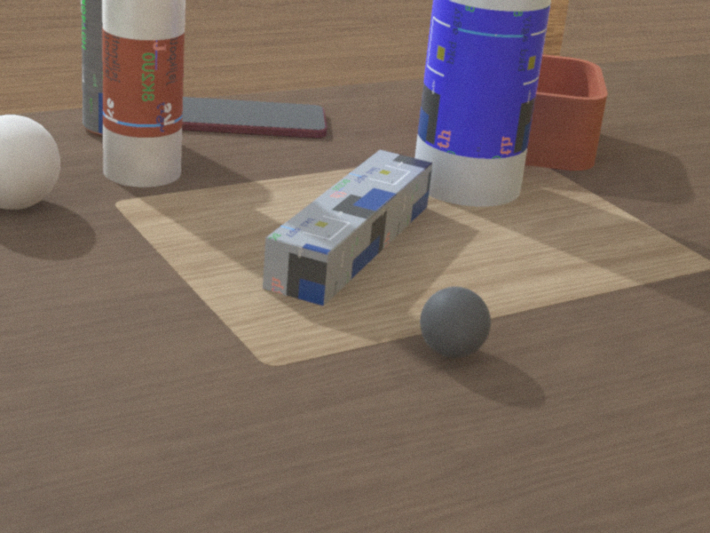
* **true distance pixel <186, 272> to the phone at <254, 117>:** 29 cm
* **camera-to-box at <345, 227> distance:** 80 cm
* **range to the ball at <455, 322>:** 72 cm
* **camera-to-pixel <454, 44> distance:** 91 cm
* **range to the phone at <254, 117>:** 107 cm
* **proximity winner pixel <144, 354> vs pixel <106, 37>:** pixel <144, 354>
* **pixel <651, 66> observed depth:** 135 cm
